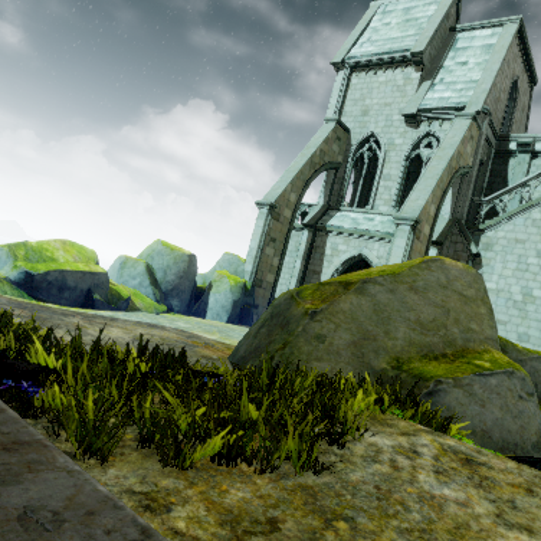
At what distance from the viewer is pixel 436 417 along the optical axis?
5586 millimetres

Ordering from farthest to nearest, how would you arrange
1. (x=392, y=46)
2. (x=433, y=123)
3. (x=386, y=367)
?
(x=392, y=46)
(x=433, y=123)
(x=386, y=367)

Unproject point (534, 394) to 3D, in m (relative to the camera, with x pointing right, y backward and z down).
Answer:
(4.58, -8.03, 2.15)

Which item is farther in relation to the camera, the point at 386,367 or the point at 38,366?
the point at 386,367

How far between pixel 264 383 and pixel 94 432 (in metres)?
1.57

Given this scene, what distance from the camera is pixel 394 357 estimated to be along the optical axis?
321 inches

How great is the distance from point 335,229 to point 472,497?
2129 centimetres

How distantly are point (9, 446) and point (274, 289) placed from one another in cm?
2054

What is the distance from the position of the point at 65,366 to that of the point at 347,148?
23279mm

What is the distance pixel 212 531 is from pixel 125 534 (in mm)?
722

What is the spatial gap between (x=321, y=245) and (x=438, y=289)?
15243 mm

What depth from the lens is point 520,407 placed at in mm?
7761

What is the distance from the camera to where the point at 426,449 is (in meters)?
3.69

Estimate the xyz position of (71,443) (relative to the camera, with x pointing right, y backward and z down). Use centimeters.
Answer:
(-129, -299, 112)

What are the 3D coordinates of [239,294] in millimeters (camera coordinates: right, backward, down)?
(-1304, -19394, 984)

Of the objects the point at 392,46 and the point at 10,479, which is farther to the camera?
the point at 392,46

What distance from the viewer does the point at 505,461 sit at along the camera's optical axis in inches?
146

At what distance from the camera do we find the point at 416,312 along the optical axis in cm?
889

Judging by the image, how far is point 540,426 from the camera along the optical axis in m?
7.90

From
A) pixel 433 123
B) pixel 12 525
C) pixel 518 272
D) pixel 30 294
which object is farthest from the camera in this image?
pixel 433 123

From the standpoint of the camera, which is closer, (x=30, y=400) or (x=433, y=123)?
(x=30, y=400)

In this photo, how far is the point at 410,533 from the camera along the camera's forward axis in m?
2.59

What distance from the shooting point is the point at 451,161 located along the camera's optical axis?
1924 cm
